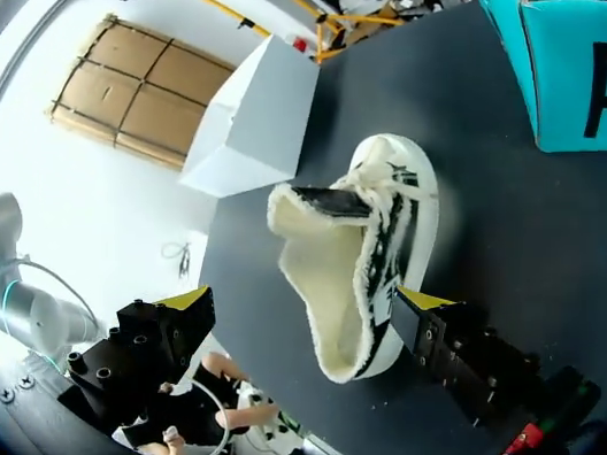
- What's the distance from my viewpoint to the spot at pixel column 236, row 25 in millimetres?
= 1393
- What depth does the camera see the spot at pixel column 342, row 265 at in millimetres?
= 236
- Work out how far the spot at pixel column 474, row 268 is from the camera's viewpoint. Measure in millimetres.
= 175
